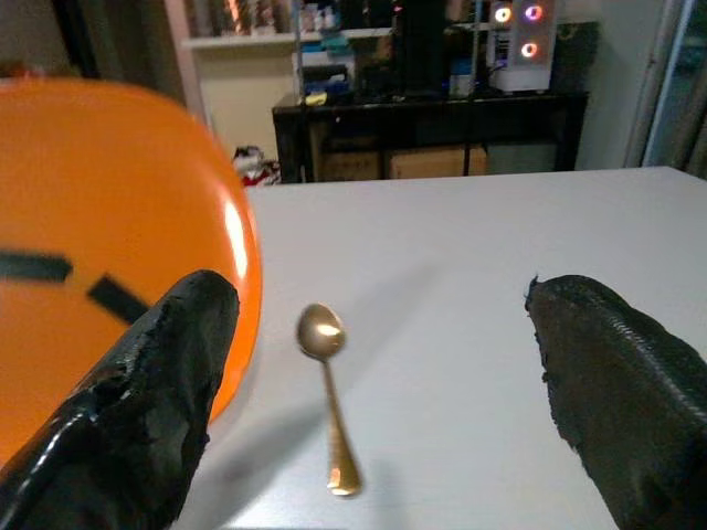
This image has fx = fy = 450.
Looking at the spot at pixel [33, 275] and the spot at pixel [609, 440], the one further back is the spot at pixel [33, 275].
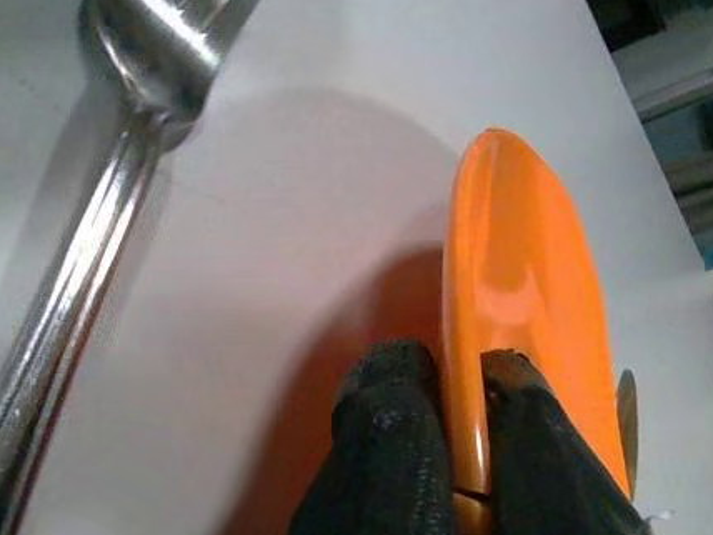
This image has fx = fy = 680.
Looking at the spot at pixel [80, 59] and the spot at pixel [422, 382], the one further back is the spot at pixel [80, 59].
